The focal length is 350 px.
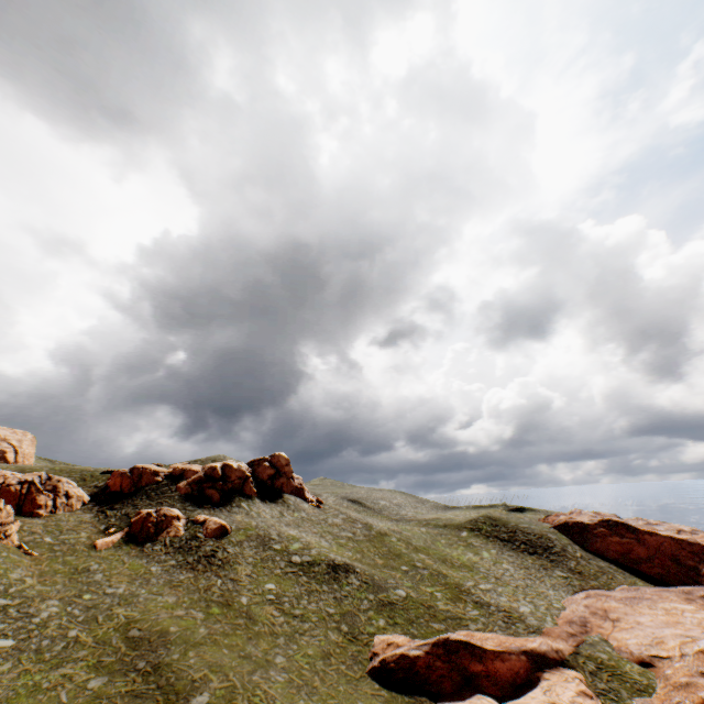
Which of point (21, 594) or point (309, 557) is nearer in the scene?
point (21, 594)

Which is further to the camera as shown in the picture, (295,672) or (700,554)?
(700,554)

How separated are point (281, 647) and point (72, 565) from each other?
23191mm

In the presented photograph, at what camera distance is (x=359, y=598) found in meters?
37.7

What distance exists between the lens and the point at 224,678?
2448 cm

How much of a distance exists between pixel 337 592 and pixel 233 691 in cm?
1626

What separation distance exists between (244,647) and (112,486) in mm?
38436

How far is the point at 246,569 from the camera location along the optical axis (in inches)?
1542

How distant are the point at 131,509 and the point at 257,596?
2512 cm

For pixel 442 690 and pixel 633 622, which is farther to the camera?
pixel 633 622

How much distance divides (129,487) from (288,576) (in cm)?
3050

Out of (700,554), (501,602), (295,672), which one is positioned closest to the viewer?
(295,672)

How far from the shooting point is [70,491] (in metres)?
48.1

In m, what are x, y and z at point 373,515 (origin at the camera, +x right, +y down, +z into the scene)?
(4.64, 35.30, 76.06)

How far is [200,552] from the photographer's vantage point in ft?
132

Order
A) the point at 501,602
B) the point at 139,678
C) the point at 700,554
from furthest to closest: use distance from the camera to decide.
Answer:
the point at 700,554
the point at 501,602
the point at 139,678

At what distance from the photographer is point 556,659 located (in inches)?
1238

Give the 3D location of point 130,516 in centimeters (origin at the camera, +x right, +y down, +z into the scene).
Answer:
(-2973, 2206, 4722)

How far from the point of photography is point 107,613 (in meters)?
29.7

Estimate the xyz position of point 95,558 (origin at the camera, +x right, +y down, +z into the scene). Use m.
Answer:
(-27.25, 21.88, 37.34)

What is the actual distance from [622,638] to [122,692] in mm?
44300

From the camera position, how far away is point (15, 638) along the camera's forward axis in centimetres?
2550

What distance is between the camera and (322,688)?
25.9 m
